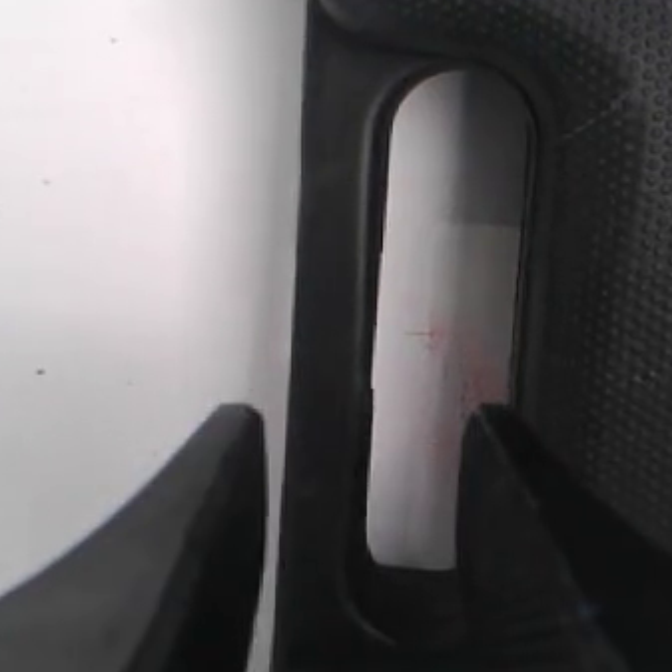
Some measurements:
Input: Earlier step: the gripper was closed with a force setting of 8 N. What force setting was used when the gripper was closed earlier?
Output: The gripper was closed with a force setting of 8 N.
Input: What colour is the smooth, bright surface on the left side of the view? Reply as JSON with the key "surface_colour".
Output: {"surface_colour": "white"}
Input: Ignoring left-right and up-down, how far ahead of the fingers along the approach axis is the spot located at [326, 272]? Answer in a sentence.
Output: Projected onto the approach axis, the distance from the fingertips to the spot located at [326, 272] comes to 48 millimeters.
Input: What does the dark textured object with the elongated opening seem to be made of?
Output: Probably black plastic
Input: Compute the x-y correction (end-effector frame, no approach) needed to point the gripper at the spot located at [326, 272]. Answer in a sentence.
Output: Getting the TCP in line with the spot located at [326, 272] takes 5 millimeters left and 15 millimeters up.
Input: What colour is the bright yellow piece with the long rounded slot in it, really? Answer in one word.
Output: Black
